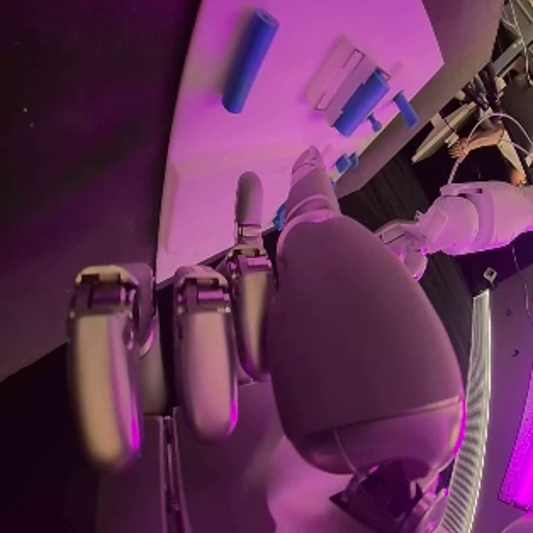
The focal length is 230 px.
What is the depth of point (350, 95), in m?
0.188
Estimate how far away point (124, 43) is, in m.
0.071
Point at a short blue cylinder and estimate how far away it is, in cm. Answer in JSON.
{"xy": [262, 28], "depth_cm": 9.1}
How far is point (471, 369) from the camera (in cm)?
189.9
